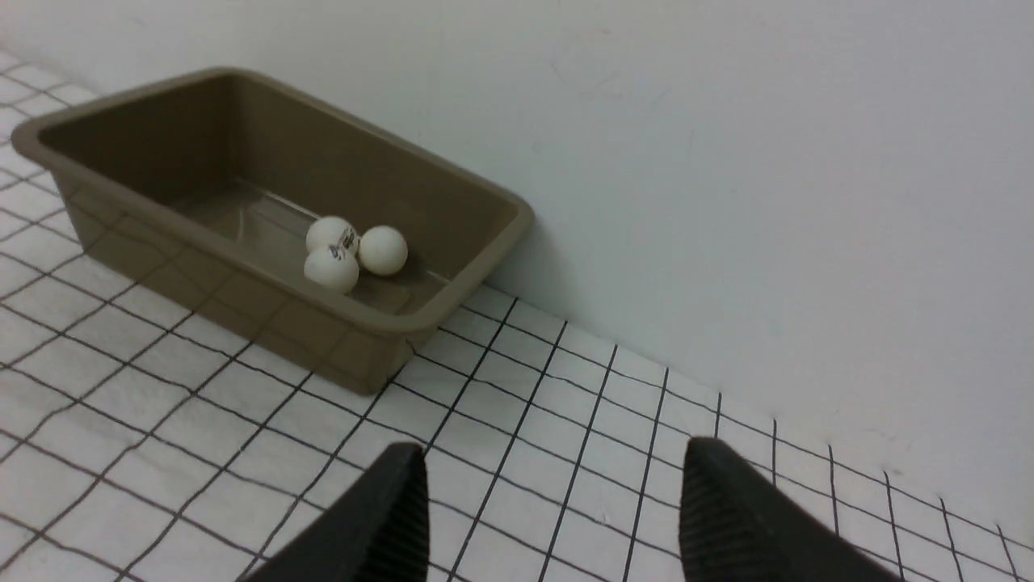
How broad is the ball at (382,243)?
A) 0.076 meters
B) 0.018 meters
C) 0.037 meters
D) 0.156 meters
C) 0.037 meters
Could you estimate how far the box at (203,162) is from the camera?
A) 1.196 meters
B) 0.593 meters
B) 0.593 meters
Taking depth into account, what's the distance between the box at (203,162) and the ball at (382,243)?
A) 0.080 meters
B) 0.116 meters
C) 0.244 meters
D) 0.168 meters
D) 0.168 meters
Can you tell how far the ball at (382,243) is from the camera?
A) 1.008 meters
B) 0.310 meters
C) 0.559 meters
C) 0.559 meters
